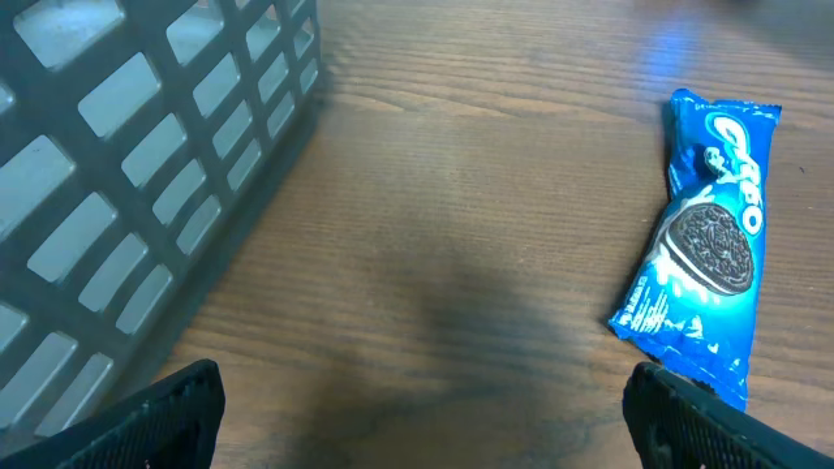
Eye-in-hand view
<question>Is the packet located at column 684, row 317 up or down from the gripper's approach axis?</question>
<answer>down</answer>
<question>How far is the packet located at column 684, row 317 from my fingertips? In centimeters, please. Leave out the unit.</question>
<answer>14.9</answer>
